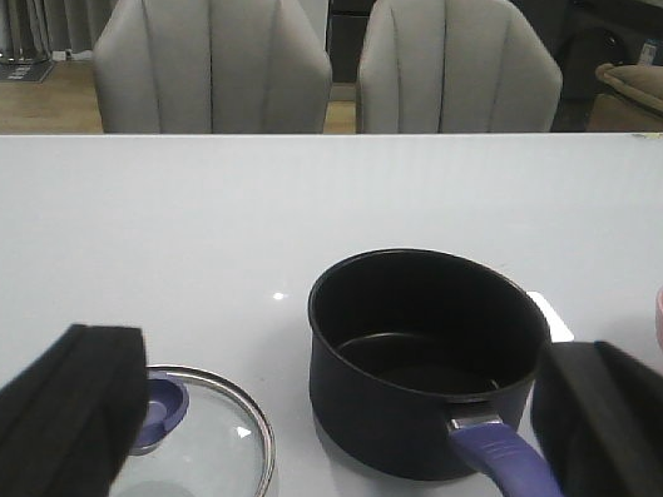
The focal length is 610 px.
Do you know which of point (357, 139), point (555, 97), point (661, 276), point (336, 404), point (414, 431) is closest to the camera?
point (414, 431)

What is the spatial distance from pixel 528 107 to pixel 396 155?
622 mm

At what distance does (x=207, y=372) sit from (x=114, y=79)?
0.90m

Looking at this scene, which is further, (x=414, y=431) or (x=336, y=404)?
(x=336, y=404)

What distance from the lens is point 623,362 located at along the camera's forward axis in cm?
9.4

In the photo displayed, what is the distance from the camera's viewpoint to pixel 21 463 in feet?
0.25

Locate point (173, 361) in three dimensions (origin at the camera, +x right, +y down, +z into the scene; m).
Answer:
(-0.127, 0.091, 0.503)

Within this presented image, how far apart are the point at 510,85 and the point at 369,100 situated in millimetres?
351

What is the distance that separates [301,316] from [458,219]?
27.7 cm

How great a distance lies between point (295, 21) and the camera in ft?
4.26

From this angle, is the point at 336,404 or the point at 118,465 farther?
the point at 336,404

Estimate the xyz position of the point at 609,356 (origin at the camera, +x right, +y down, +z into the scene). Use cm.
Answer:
(4.4, 1.7, 9.6)

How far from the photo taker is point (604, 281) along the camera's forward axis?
2.123 feet

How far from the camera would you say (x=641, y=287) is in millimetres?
640

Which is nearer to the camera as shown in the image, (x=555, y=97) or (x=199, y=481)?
(x=199, y=481)

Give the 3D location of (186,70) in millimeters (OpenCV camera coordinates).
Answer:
(-311, -381, 1318)

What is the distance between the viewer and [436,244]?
69.0 cm

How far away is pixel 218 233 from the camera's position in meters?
0.68

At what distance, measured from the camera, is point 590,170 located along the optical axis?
907mm

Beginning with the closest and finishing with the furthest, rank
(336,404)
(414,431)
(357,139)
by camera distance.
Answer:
(414,431), (336,404), (357,139)

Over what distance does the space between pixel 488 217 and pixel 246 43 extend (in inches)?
31.09

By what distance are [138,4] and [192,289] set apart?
2.896 ft

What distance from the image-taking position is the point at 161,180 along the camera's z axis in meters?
0.78
